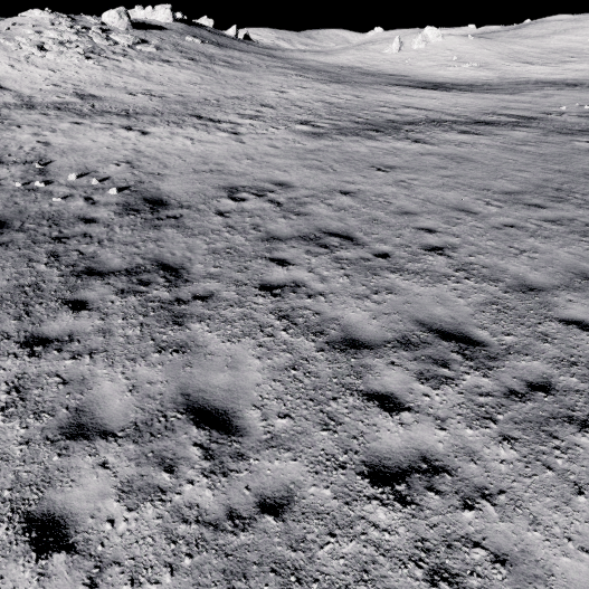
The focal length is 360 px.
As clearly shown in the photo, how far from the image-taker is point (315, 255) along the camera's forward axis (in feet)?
27.3

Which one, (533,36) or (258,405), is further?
(533,36)

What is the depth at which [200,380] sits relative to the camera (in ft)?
17.6

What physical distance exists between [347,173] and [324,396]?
1015cm

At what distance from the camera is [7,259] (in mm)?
8210

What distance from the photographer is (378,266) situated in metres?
7.92

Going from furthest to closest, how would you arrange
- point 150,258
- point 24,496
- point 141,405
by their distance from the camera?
point 150,258 → point 141,405 → point 24,496

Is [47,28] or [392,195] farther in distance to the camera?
[47,28]

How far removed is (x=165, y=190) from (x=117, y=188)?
66.2 inches

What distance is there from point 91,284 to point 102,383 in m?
2.91

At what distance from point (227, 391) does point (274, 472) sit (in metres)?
1.38

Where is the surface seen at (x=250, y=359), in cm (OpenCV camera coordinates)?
(-69, 102, 571)

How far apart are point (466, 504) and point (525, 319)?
12.7 feet

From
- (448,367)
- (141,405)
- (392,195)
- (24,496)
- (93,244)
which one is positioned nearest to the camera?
(24,496)

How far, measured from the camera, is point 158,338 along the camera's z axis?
611cm

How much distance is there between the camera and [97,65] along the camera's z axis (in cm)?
3144

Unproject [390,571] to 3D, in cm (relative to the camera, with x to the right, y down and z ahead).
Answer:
(91, 262, 345)

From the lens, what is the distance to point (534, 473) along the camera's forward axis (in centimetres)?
420

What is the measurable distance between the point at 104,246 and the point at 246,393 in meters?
5.89

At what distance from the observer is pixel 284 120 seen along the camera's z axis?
20905 millimetres

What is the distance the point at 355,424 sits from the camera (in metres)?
4.75

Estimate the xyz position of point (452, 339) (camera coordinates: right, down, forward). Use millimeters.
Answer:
(2670, 750, 6035)

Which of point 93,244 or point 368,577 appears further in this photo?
point 93,244
